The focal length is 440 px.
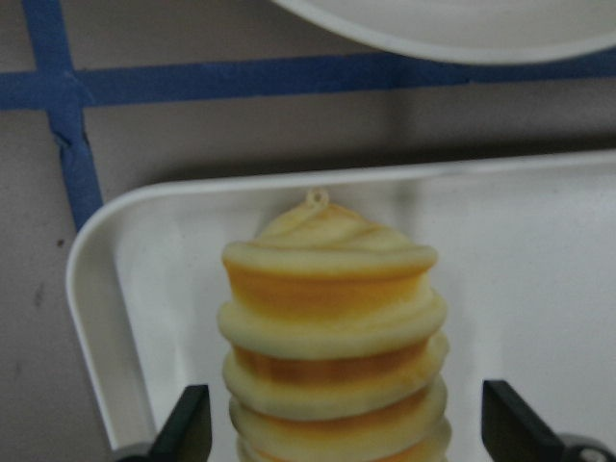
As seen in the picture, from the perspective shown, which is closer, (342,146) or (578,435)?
(342,146)

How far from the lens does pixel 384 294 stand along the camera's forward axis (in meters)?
0.11

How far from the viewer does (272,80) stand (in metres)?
0.12

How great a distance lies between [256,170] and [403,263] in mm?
54

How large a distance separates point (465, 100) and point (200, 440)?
0.418 ft

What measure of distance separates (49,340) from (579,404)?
194mm

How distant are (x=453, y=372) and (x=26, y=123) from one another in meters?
0.16

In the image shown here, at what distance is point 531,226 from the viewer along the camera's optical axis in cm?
14.2

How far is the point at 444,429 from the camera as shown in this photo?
0.13 m

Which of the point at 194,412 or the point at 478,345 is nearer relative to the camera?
the point at 194,412

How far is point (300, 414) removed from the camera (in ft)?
0.36

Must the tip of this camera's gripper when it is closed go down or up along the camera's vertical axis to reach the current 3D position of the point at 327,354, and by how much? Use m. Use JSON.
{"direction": "up", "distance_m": 0.030}

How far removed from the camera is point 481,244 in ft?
0.47

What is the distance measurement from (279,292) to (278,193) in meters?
0.04

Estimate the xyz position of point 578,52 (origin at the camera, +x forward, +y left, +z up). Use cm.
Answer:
(9.8, -5.9, 3.9)

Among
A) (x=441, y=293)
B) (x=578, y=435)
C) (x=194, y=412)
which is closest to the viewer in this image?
(x=194, y=412)

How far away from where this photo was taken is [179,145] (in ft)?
0.43

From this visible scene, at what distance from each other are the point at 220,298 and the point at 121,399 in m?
0.05

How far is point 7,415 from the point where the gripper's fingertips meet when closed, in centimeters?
12.4

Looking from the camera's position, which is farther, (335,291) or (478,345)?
(478,345)

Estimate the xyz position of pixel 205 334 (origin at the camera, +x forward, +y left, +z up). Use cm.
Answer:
(15.1, 3.7, -3.6)

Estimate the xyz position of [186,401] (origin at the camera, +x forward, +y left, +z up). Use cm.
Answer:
(13.2, 3.8, -5.2)

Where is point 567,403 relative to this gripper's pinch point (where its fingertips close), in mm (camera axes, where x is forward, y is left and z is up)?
(8, -85, -7)

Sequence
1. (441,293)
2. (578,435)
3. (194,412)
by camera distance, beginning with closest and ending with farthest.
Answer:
(194,412), (441,293), (578,435)

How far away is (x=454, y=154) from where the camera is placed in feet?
0.44

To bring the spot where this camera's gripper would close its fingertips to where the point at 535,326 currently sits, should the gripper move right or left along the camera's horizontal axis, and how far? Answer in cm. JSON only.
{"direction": "right", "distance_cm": 6.7}

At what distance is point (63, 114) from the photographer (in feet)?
0.41
